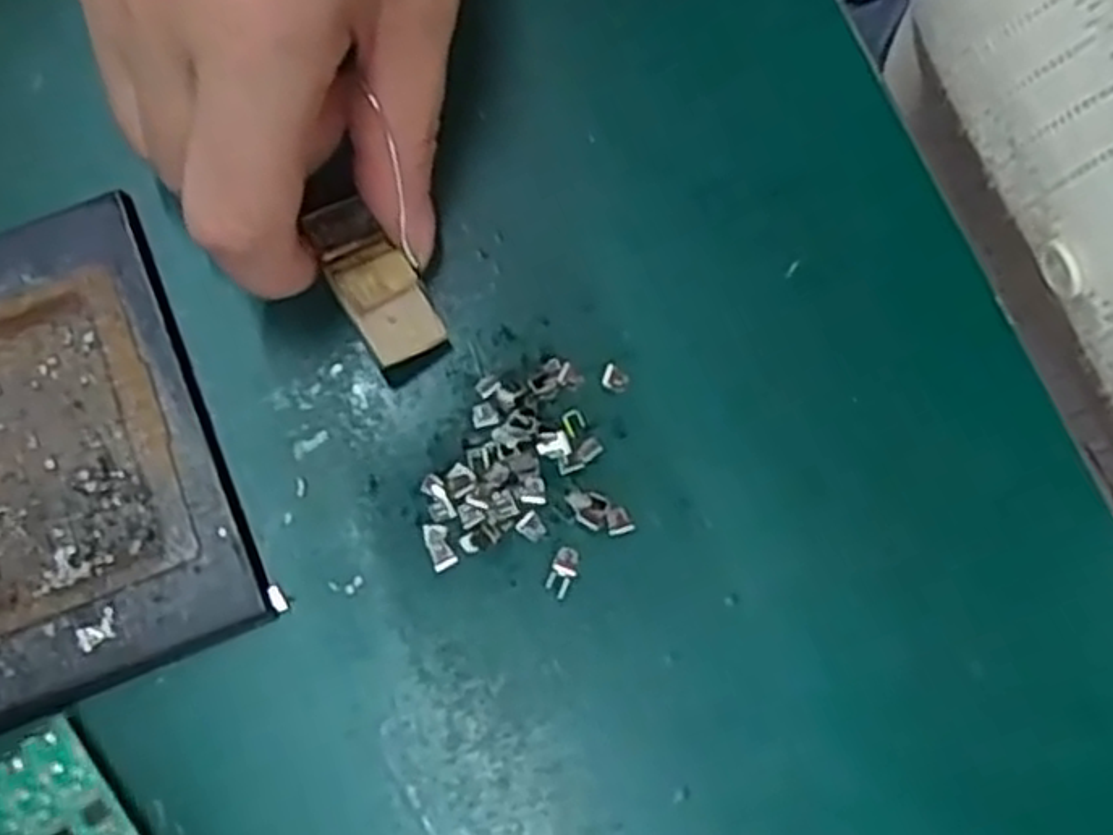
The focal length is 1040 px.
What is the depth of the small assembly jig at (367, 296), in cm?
23.1
